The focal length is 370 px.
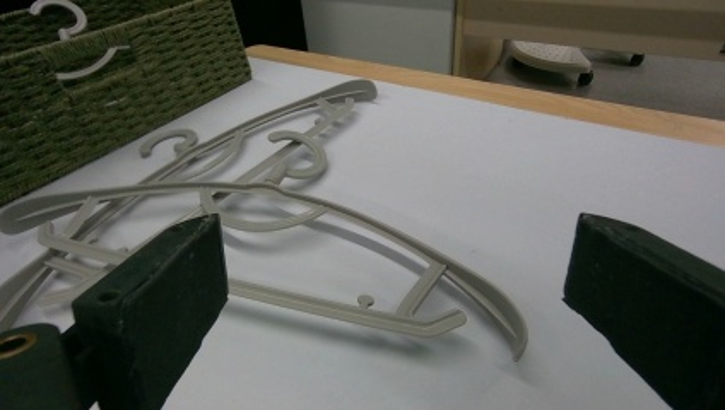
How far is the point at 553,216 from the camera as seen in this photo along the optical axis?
0.947ft

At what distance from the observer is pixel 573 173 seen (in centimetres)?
32.4

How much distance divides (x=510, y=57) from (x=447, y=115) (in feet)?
5.92

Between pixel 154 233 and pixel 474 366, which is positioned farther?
pixel 154 233

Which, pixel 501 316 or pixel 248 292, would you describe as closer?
pixel 501 316

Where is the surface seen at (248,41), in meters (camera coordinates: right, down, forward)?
(-0.476, -0.686, 1.557)

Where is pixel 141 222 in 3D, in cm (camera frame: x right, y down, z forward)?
(-19.9, 1.6, 33.2)

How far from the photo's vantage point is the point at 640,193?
29.7cm

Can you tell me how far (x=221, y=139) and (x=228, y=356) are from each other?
0.26 metres

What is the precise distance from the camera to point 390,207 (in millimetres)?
314

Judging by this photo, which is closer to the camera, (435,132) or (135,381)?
(135,381)

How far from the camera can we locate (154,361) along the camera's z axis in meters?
0.07

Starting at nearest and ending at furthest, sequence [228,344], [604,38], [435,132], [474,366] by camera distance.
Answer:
[474,366] → [228,344] → [435,132] → [604,38]

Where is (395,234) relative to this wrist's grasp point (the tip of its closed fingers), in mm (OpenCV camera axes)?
(16, 15, 159)

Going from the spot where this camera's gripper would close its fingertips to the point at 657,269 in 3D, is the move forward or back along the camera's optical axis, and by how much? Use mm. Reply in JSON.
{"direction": "back", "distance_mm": 46}

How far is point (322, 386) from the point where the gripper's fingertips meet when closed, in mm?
140

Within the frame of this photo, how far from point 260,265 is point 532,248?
0.20 metres

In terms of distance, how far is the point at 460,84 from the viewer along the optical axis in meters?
0.50

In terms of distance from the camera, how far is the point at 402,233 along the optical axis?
0.27 metres

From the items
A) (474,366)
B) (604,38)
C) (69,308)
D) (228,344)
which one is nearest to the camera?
(474,366)

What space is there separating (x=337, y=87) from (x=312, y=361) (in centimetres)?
33.0

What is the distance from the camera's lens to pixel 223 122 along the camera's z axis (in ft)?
1.52

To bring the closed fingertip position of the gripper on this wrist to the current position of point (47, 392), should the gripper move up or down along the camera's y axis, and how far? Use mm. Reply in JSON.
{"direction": "down", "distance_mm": 18}

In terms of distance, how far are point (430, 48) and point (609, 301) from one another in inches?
62.09

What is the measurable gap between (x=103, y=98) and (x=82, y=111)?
0.085ft

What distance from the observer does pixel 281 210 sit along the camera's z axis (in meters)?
0.33

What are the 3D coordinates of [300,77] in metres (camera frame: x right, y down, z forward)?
(-0.090, -0.186, 0.542)
